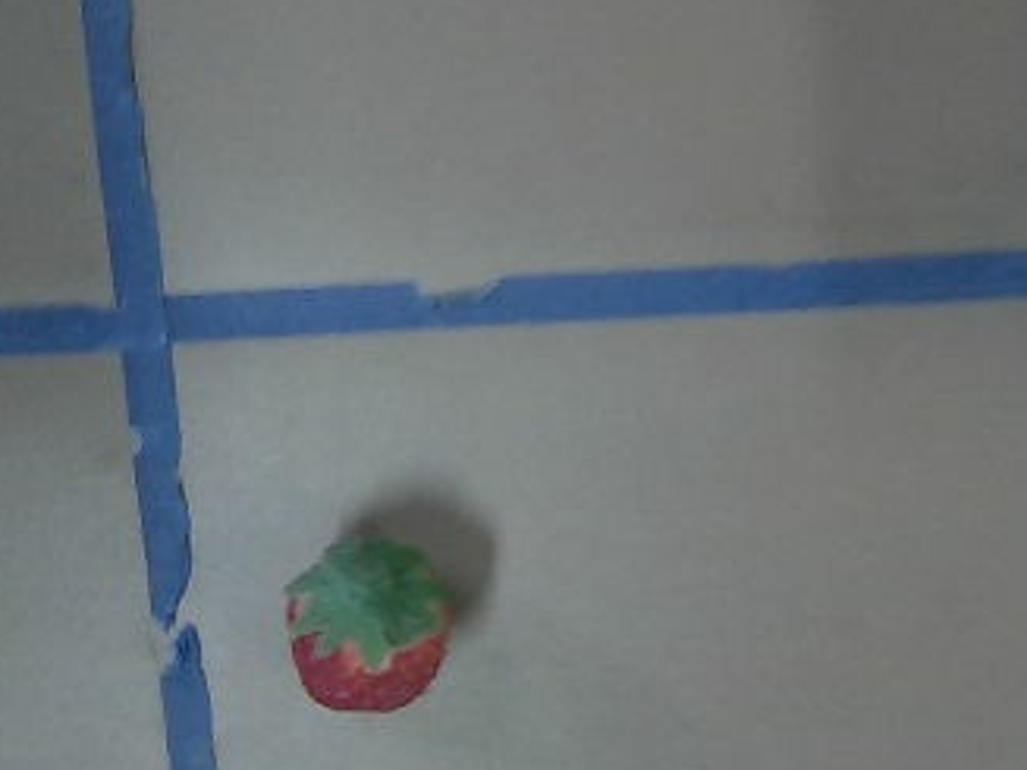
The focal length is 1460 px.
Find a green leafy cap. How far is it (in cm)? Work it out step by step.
Position in the image: (375, 592)
Edge pixels: (315, 636), (425, 563)
Span in the image = sqrt((425 - 315)^2 + (636 - 563)^2) = 132 px
Physical span: about 2.4 cm
Distance = focal length * physical span / span in the image = 1460 * 2.4 / 132 = 26.5 cm
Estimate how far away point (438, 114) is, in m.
0.281
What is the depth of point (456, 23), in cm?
27.8
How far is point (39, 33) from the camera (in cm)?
27.7
